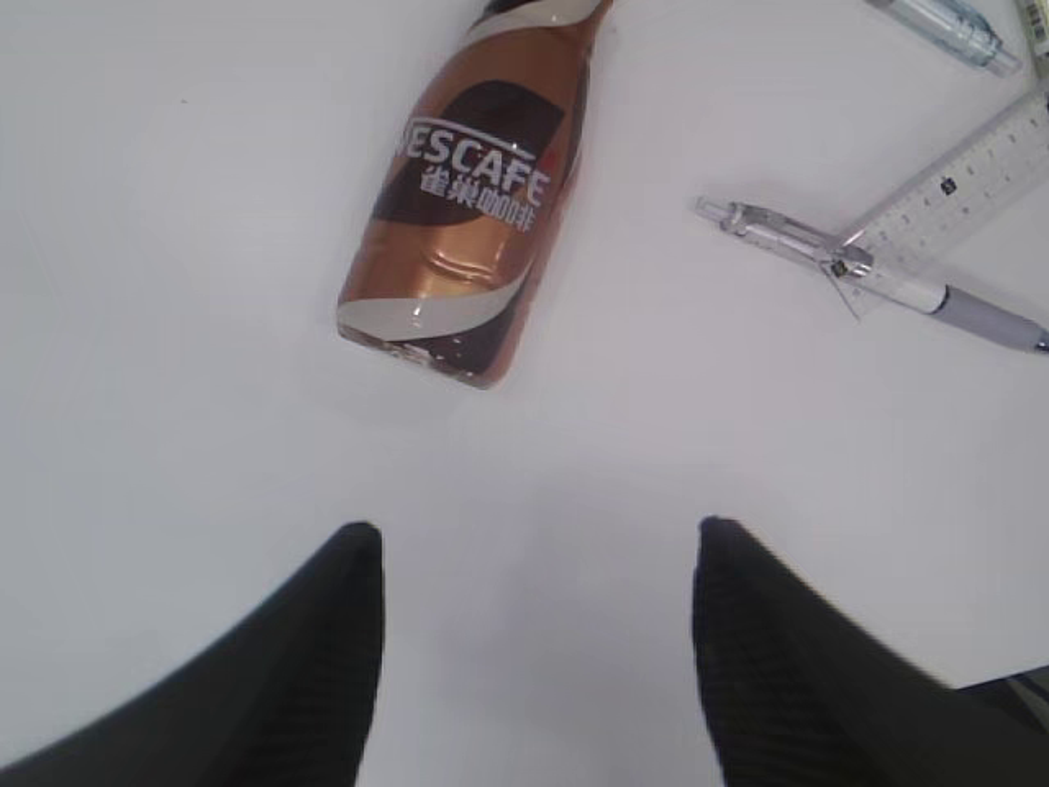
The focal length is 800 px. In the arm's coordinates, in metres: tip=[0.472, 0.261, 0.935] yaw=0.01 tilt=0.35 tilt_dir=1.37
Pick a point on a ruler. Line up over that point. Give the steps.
Ruler: at (1000, 163)
Where the gripper would land: (497, 443)
Offset right in the image ~ 0.181 m
Offset up in the image ~ 0.102 m
Image right, in the arm's axes = (cos(yaw), sin(yaw)) = (cos(0.01), sin(0.01)) = (1.000, 0.010)
Image up, in the arm's axes = (-sin(yaw), cos(yaw)) = (-0.010, 1.000)
Move = offset right * image right + offset up * image up = 0.181 * (1.000, 0.010) + 0.102 * (-0.010, 1.000) = (0.180, 0.104) m
Goal = tip + move = (0.472, 0.261) + (0.180, 0.104) = (0.652, 0.365) m
Length of the move = sqrt(0.180**2 + 0.104**2) = 0.208 m
Lined up to begin with (within 0.02 m)? 0.208 >= 0.02, so no
